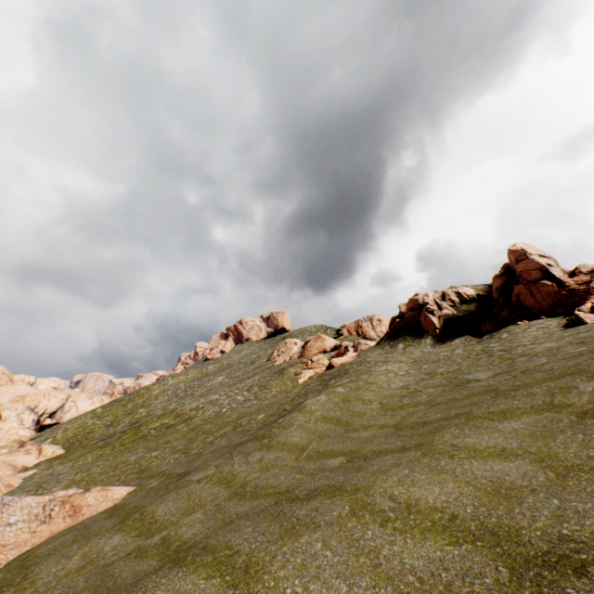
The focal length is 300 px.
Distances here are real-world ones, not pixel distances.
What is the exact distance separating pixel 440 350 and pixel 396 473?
75.7 ft

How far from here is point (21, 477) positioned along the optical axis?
113 feet

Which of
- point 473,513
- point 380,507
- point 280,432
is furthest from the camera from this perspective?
point 280,432

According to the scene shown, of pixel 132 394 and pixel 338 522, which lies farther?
pixel 132 394

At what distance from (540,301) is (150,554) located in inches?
1270

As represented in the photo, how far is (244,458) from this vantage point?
45.6ft

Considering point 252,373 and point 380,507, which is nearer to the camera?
point 380,507

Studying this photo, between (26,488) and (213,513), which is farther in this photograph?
(26,488)

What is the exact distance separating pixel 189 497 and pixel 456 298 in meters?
33.0

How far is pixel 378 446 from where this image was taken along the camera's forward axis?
35.9 ft

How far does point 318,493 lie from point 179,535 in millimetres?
4344

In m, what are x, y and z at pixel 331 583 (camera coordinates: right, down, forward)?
(0.55, 4.52, 4.69)

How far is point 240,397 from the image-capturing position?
5025 centimetres

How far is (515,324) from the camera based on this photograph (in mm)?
26344

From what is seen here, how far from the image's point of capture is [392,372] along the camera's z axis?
79.6ft

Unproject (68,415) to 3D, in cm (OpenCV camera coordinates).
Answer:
(-5681, 2938, 7375)

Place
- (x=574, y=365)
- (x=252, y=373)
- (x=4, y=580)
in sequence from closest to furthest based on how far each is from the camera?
(x=4, y=580)
(x=574, y=365)
(x=252, y=373)

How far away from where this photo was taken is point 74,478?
2445 cm

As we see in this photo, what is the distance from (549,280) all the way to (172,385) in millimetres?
80323

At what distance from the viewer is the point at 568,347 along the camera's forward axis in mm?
15398

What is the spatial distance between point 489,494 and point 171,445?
2861 centimetres

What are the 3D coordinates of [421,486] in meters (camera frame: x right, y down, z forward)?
(2.85, 4.33, 6.77)

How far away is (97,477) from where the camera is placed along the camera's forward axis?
23.4m
